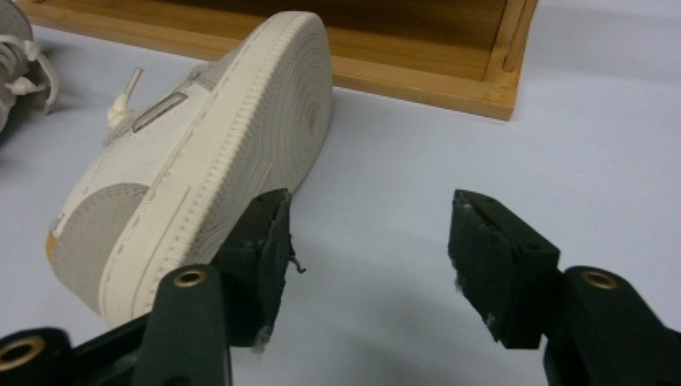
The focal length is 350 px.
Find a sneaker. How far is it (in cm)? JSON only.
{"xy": [220, 145], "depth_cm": 11.7}
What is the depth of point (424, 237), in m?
0.163
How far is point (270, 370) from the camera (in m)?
0.134
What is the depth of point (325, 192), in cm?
18.3
